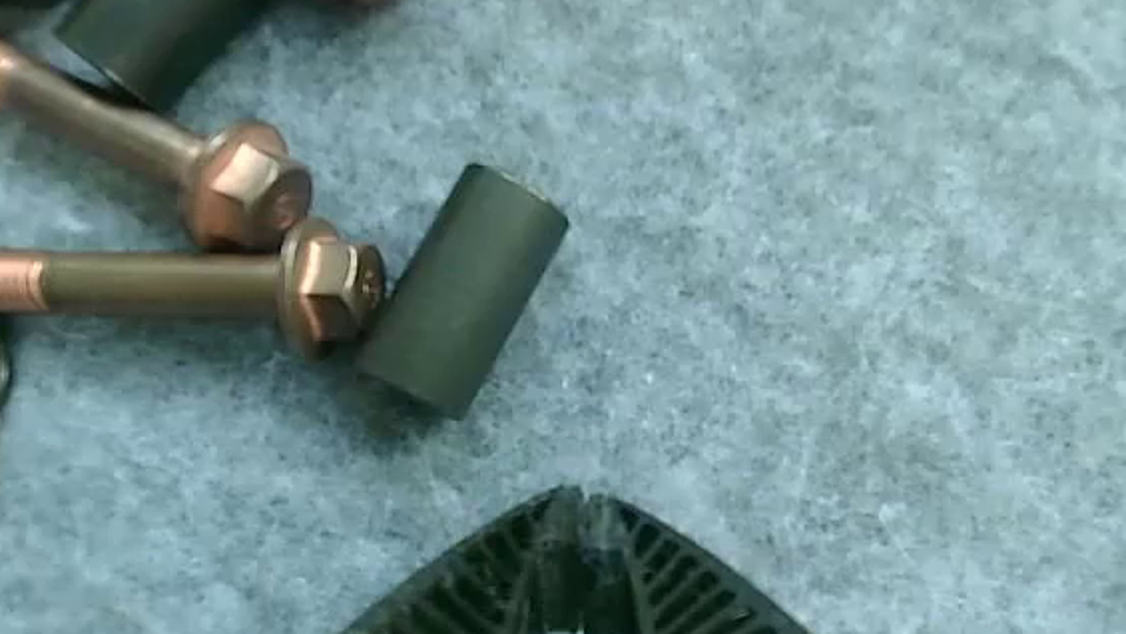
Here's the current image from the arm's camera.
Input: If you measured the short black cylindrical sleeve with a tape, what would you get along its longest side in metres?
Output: I make the short black cylindrical sleeve about 0.033 metres.
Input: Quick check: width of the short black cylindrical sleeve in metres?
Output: About 0.017 metres, judging by the image.
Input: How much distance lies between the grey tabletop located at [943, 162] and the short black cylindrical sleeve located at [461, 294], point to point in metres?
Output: Roughly 0.079 metres in a straight line.
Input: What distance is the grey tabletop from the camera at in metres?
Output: Approximately 0.144 metres.
